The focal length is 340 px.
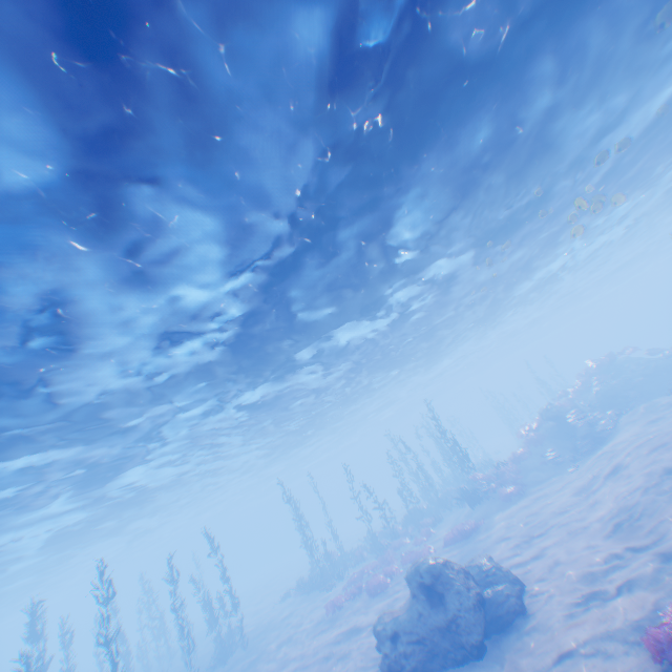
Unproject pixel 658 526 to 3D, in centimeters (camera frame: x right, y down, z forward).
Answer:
(942, 556, 980)

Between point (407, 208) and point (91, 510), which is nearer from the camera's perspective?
point (407, 208)

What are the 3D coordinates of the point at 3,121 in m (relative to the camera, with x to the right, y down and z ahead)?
(-5.31, -3.43, 5.37)

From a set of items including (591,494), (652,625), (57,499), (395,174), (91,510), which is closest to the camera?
(652,625)

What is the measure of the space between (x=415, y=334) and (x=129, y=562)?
3017 inches

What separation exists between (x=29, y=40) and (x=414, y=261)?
13897 millimetres

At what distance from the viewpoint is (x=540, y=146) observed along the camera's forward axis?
12.9 metres

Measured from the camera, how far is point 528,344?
77.1m

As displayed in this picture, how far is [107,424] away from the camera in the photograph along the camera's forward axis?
50.3 feet

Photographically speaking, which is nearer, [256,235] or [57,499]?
[256,235]

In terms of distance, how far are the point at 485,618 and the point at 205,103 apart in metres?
15.2

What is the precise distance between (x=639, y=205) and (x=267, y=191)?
101 feet

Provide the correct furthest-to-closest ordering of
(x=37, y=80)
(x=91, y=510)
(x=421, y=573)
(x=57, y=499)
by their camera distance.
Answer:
(x=91, y=510)
(x=57, y=499)
(x=421, y=573)
(x=37, y=80)

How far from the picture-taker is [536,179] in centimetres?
1489

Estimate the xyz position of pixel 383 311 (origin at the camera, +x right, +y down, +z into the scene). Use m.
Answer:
(2.77, -1.43, 19.45)

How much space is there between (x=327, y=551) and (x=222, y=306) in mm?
25339

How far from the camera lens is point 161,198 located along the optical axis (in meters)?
7.65

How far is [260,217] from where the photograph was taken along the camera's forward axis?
9453mm

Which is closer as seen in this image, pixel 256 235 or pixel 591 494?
pixel 256 235

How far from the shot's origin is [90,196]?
691 cm

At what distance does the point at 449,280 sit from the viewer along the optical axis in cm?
2033

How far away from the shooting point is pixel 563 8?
840cm

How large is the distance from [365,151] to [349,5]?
324cm
